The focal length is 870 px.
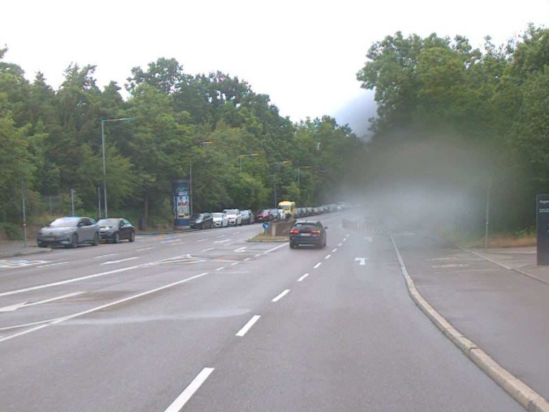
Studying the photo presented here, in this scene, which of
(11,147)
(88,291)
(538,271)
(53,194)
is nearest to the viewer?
(88,291)

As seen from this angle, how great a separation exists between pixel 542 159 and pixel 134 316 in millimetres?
29537

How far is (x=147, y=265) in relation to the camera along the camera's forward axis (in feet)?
105

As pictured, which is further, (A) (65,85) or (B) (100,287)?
(A) (65,85)

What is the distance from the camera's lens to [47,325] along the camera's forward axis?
14064mm

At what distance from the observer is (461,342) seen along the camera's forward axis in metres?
12.2

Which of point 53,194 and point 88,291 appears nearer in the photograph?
point 88,291

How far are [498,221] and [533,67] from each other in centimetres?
857

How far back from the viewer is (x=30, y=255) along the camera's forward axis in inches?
1493

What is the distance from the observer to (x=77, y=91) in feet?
238

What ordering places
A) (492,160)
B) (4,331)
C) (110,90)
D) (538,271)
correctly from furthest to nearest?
(110,90), (492,160), (538,271), (4,331)

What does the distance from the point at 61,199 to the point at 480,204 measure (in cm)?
3153

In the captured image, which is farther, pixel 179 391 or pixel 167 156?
pixel 167 156

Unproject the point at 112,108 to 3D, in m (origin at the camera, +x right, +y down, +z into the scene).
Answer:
(-13.37, -7.72, 73.32)

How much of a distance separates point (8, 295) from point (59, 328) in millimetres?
6602

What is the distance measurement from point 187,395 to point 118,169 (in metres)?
59.8

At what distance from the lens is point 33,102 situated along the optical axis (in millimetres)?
65387

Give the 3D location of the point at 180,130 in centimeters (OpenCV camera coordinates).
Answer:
(-808, -620, 7611)

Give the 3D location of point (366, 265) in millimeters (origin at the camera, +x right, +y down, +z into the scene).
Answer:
(3388, 2085, 31548)

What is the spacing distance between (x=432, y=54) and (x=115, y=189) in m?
29.4

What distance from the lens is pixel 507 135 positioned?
41.5 meters

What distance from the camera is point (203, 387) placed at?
881 centimetres

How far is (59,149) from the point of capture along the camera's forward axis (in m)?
64.1
